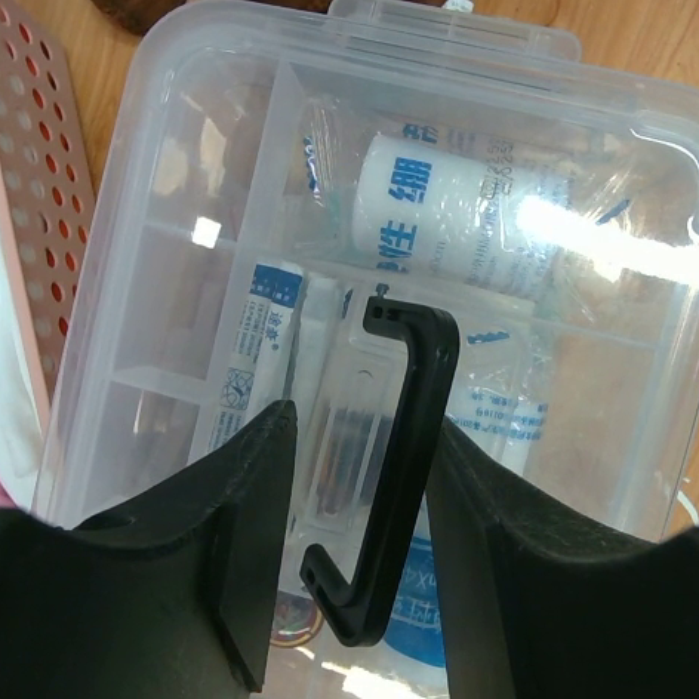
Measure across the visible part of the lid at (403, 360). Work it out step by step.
True size ≈ 16.9 cm
Opposite edges: (81, 284), (693, 430)
Size in the image = sqrt((693 - 81)^2 + (430 - 284)^2) = 629 px
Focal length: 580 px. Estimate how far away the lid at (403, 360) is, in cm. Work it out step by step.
Depth = focal length * true size / size in the image = 580 * 16.9 / 629 = 15.6 cm
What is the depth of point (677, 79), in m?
0.26
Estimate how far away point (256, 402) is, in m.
0.16
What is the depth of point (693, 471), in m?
0.27
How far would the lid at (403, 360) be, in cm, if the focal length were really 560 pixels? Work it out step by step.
Depth = focal length * true size / size in the image = 560 * 16.9 / 629 = 15.0 cm
